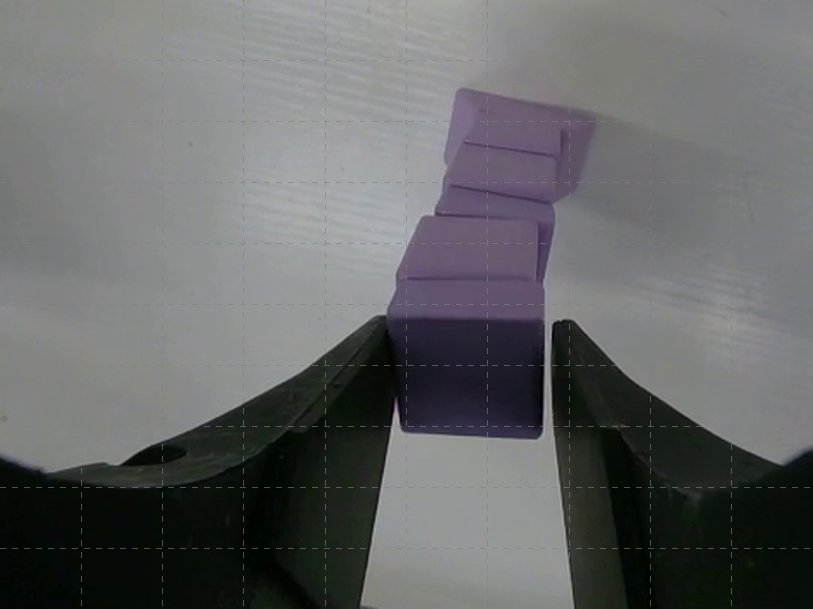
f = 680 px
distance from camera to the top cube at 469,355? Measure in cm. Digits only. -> 13.6
